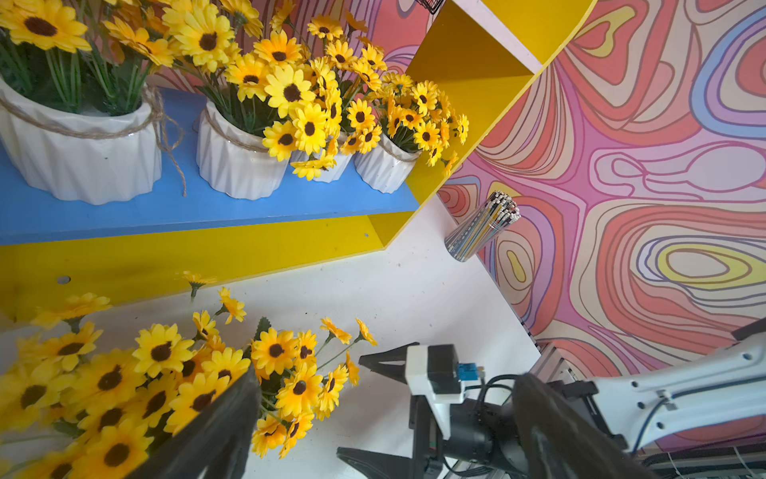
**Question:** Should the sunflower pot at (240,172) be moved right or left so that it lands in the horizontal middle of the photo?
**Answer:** right

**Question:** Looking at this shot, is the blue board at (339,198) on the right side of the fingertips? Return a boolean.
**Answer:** false

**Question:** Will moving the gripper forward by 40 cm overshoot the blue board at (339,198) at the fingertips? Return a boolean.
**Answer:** true

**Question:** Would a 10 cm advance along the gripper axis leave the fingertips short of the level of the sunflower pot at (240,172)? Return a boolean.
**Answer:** true

